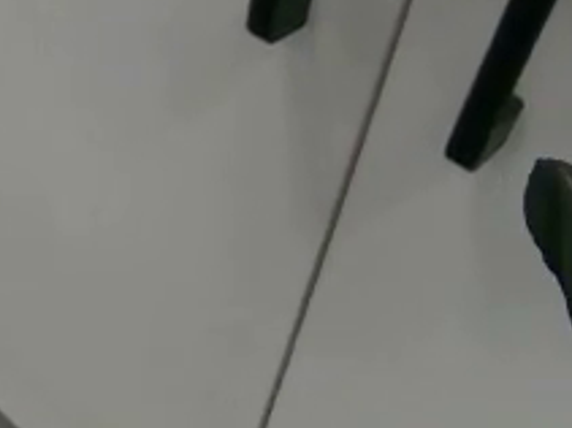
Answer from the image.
**What's the extra depth of point <245, 237> beyond point <378, 20>?
A. 32 millimeters B. 52 millimeters C. 19 millimeters D. 85 millimeters**
D.

**Range to point <470, 264>?
A. 89 millimeters B. 164 millimeters C. 300 millimeters D. 49 millimeters**
C.

**Camera distance of point <69, 93>?
A. 388 millimeters B. 243 millimeters**
A.

**Is point <391, 285> more in the foreground than point <364, 25>?
A. No B. Yes**
A.

**What's the distance from my viewpoint to point <345, 245>?
A. 491 millimeters B. 328 millimeters**
B.

